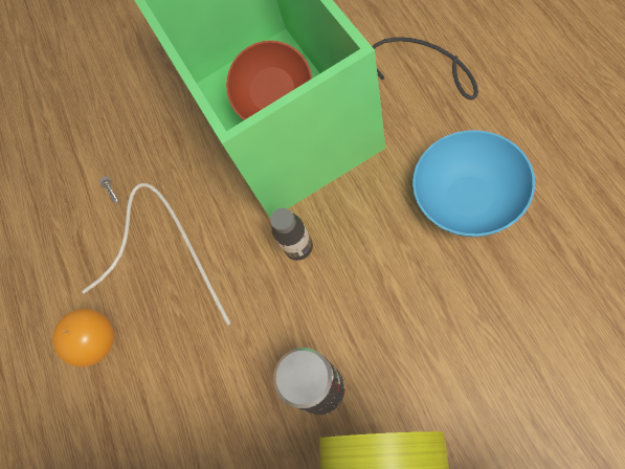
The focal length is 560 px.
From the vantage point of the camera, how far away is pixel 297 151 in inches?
28.05

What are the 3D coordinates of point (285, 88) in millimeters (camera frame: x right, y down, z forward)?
(-40, -214, 818)

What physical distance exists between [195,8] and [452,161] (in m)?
0.433

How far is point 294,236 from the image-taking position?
0.720m

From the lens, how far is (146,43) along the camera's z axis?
0.990 metres

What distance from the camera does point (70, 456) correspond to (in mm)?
747

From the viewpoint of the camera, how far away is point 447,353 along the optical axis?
2.328ft

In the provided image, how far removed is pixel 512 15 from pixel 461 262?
1.346 ft

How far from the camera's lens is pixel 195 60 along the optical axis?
2.927ft

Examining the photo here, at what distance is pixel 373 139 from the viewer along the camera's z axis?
2.591 ft

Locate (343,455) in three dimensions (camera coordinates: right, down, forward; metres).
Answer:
(0.024, 0.172, 0.431)

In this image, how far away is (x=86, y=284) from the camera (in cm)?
83.8

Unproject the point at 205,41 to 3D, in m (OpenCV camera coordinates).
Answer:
(-0.167, -0.302, 0.873)

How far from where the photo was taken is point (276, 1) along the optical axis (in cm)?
88.4
